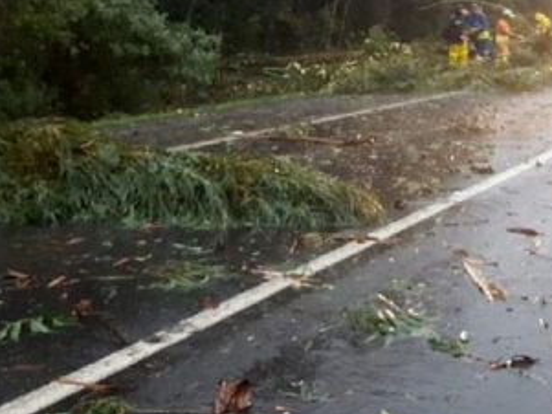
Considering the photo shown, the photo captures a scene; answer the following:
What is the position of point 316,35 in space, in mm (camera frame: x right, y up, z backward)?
(1373, 5840, -35453)

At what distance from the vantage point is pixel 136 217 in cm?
833

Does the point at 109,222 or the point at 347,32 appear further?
the point at 347,32

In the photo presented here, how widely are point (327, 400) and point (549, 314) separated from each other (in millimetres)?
2008

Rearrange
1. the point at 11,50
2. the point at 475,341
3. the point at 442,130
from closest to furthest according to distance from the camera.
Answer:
the point at 475,341 < the point at 442,130 < the point at 11,50

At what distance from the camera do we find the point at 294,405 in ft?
15.5

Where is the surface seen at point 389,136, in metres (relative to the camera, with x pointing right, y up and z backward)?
(1.49, 0.92, -13.67)

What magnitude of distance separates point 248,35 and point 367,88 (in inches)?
535

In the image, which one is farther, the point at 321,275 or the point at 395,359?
the point at 321,275

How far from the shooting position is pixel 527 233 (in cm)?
842

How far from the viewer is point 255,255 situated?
7.37 m

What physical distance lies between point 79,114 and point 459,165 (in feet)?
32.0

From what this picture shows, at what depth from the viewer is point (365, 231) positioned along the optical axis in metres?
8.24

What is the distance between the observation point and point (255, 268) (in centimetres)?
703

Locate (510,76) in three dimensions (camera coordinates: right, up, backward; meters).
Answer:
(4.86, 2.71, -21.46)

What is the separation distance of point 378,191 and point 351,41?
89.1ft

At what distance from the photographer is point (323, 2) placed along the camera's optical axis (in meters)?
38.3

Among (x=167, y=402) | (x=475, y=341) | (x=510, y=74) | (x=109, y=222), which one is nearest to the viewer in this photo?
(x=167, y=402)

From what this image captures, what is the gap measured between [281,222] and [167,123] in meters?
6.60

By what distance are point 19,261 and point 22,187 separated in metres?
1.60

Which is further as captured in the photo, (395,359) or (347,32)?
(347,32)

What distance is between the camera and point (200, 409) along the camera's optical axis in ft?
15.3

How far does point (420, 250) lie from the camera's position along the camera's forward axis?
7729mm
